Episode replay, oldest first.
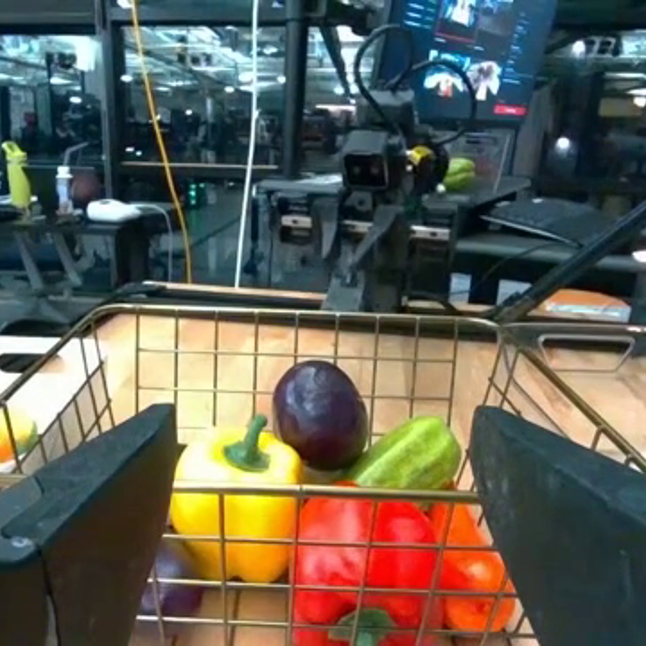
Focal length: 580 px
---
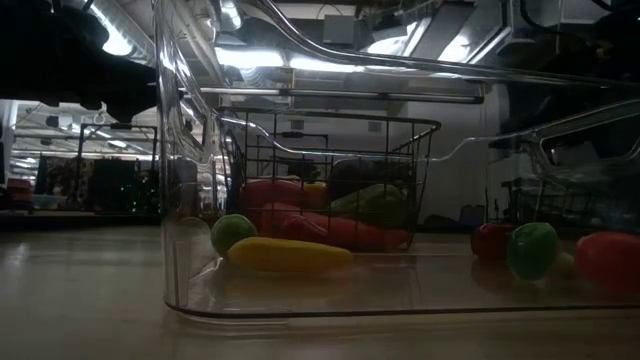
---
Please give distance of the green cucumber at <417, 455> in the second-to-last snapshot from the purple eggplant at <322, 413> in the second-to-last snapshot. 70mm
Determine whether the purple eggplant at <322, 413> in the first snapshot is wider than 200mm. no
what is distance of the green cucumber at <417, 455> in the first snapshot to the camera 360mm
